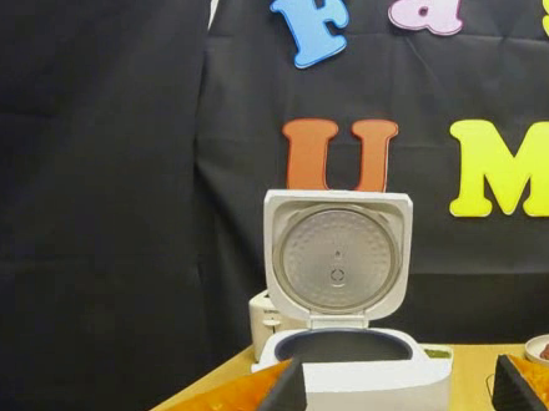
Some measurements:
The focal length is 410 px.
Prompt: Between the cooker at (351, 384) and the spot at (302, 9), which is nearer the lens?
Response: cooker at (351, 384)

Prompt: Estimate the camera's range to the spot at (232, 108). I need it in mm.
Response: 1123

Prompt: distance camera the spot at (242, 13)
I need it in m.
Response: 1.129

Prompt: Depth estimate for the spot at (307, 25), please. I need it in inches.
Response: 42.9

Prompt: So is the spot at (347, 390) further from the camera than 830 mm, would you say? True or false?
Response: False.

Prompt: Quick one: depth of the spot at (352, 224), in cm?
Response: 59.4

